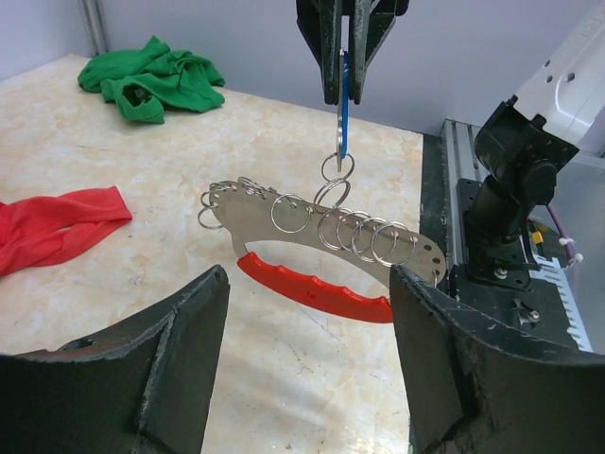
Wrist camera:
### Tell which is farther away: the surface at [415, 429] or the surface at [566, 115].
surface at [566, 115]

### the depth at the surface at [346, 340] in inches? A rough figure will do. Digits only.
13

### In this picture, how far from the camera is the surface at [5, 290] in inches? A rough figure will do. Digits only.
13

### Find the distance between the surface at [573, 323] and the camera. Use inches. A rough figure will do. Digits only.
15

